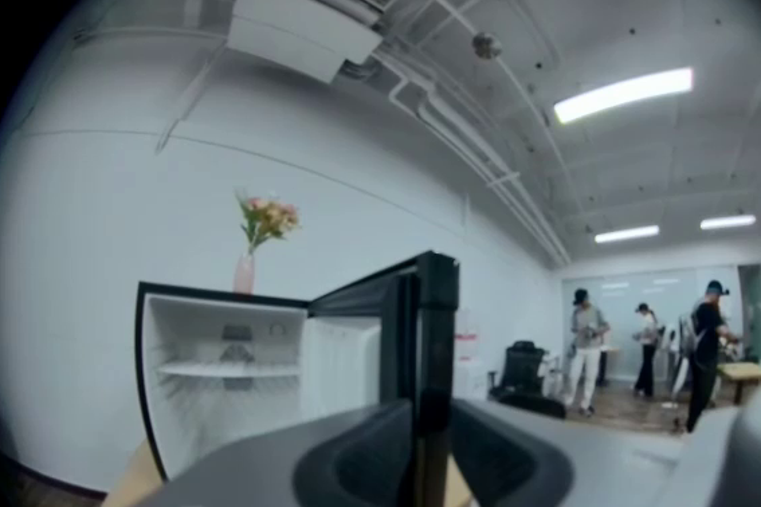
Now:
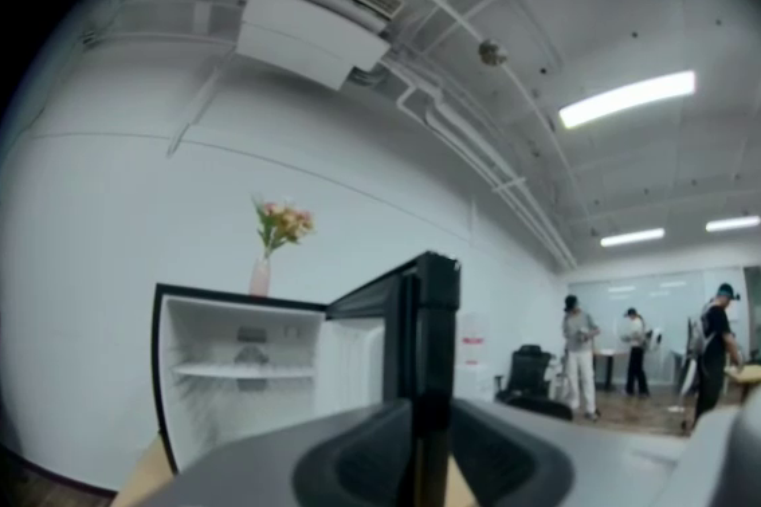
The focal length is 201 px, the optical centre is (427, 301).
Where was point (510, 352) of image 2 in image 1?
[504, 348]
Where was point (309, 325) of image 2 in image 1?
[293, 322]
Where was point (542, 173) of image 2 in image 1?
[537, 169]
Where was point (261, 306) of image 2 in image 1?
[246, 304]
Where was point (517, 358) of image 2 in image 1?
[511, 354]
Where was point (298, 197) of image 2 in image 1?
[284, 192]
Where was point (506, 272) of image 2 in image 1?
[500, 268]
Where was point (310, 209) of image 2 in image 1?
[295, 204]
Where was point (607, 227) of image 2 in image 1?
[601, 223]
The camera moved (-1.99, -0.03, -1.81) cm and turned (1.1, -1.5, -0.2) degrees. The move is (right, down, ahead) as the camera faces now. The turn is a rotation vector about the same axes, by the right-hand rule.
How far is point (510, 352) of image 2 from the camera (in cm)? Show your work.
Same point in image 1: (504, 348)
Lens distortion: small
Corrected for the turn = (504, 348) rotated by (-1.1, 1.5, 0.2) degrees = (510, 353)
Shift in y = 353 - 352 = 1 px, too small to triangulate
Depth by eye ≈ 267.6 cm
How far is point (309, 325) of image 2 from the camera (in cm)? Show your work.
Same point in image 1: (293, 322)
Lens distortion: too large to triangulate
Depth by eye ≈ 61.0 cm
